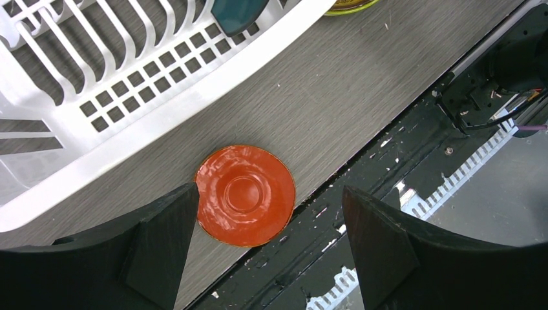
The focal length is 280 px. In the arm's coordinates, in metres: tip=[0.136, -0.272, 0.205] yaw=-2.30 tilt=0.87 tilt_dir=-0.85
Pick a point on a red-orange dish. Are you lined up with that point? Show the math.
Red-orange dish: pixel (242, 179)
Spot straight below the gripper: (247, 169)
Offset right in the image ≈ -0.005 m
Offset up in the image ≈ -0.011 m
Image right, in the arm's axes = (cos(yaw), sin(yaw)) = (cos(-2.30), sin(-2.30)) = (-0.666, -0.746)
Image up, in the arm's axes = (-sin(yaw), cos(yaw)) = (0.746, -0.666)
Move = offset right × image right + offset up × image up = -0.005 × (-0.666, -0.746) + (-0.011) × (0.746, -0.666) = (-0.005, 0.011) m
Target = tip + move = (0.136, -0.272) + (-0.005, 0.011) = (0.131, -0.261) m
Length of the move = √((-0.005)² + 0.011²) = 0.012 m
Lined up (within 0.02 m)? 0.012 < 0.02, so yes
